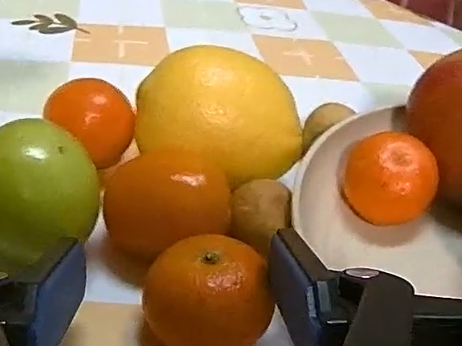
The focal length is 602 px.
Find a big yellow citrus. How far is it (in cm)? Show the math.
Position in the image: (218, 112)
Endpoints: (140, 84), (302, 144)
Apparent span = √((302 - 140)² + (144 - 84)²) = 173 px
Actual span ≈ 6.4 cm
Distance from the camera = focal length · actual span / apparent span = 602 · 6.4 / 173 = 22.3 cm
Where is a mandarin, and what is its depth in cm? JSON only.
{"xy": [209, 297], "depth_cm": 14.8}
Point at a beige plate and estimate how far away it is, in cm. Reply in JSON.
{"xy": [461, 269], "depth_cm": 19.6}
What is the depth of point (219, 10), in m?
0.404
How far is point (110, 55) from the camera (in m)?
0.328
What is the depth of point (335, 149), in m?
0.228
